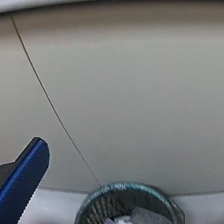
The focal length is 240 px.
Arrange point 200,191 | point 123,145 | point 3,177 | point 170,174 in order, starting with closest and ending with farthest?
point 3,177, point 123,145, point 170,174, point 200,191

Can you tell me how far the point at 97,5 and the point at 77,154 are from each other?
0.382 metres

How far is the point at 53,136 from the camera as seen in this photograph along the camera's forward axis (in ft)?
1.584

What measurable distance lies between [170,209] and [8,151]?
458 millimetres

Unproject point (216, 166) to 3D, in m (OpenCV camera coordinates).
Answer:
(0.254, 0.143, 0.535)

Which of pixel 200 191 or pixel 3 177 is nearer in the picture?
pixel 3 177

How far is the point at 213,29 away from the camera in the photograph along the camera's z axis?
0.756 feet

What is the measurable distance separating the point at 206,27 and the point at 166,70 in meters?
0.080

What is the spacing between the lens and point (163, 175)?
600 mm

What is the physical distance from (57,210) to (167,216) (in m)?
0.482

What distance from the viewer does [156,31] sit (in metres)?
0.246

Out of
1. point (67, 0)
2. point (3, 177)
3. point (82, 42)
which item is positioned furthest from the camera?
point (82, 42)

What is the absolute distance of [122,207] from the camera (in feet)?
2.461

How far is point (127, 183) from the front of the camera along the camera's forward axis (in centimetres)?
64.9

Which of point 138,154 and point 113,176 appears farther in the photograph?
point 113,176

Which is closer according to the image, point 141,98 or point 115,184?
point 141,98

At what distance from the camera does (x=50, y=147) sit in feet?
1.728

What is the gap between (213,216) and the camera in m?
0.763

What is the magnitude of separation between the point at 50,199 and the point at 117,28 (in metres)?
0.854

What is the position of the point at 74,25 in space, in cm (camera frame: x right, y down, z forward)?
(-4.5, -9.7, 25.4)

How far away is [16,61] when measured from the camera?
12.36 inches

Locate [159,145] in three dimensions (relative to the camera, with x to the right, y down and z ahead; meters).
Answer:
(0.094, 0.069, 0.460)

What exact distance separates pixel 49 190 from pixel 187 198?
0.553 metres
